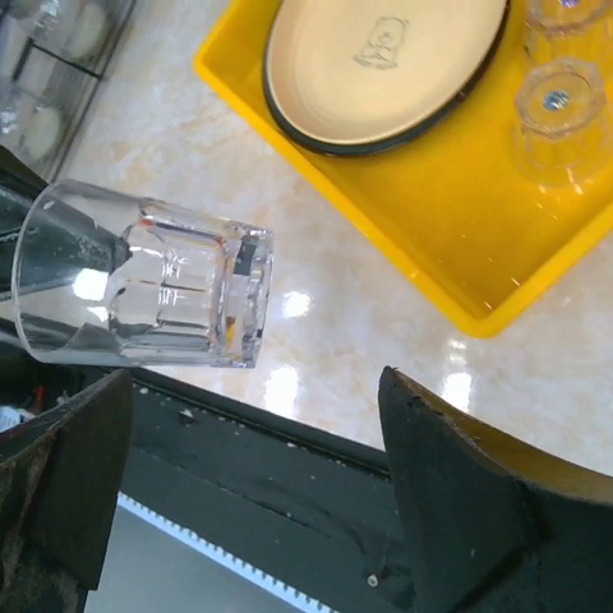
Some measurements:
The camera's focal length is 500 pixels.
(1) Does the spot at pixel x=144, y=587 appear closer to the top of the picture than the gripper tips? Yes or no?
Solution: No.
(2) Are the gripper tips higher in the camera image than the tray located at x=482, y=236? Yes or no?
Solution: No.
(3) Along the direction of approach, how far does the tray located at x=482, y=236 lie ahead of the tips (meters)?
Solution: 0.202m ahead.
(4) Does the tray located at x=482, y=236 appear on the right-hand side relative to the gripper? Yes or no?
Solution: yes
